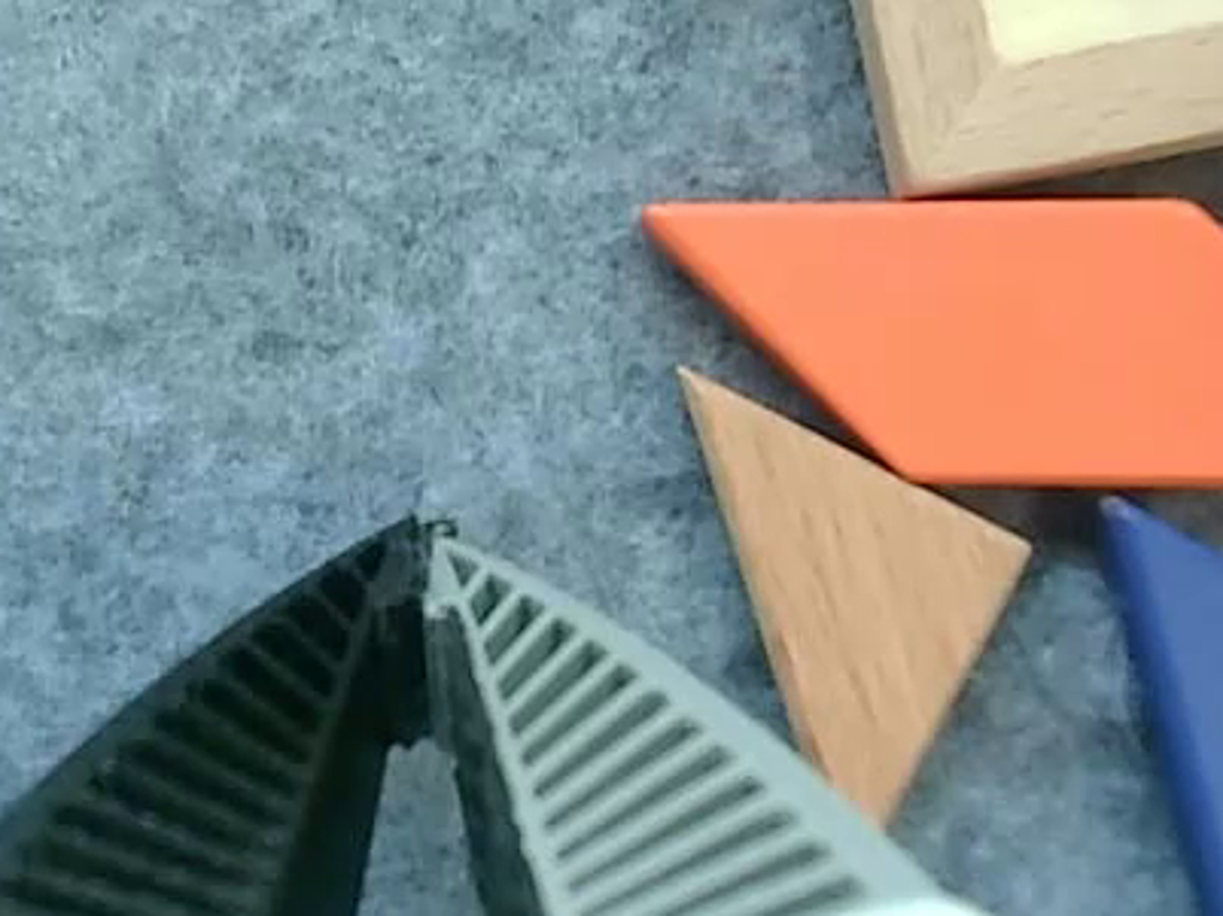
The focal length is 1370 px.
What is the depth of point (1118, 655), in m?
0.124
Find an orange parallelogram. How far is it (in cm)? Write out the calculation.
Position in the image: (1108, 345)
Edges: (1055, 485), (1059, 202)
Span in the image = √((1059 − 1055)² + (485 − 202)²) = 283 px
Actual span ≈ 2.5 cm
Distance = focal length × actual span ÷ span in the image = 1370 × 2.5 ÷ 283 = 12.1 cm
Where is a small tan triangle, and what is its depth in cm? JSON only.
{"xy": [877, 582], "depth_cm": 12.0}
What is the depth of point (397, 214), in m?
0.137
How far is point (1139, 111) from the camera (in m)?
0.120
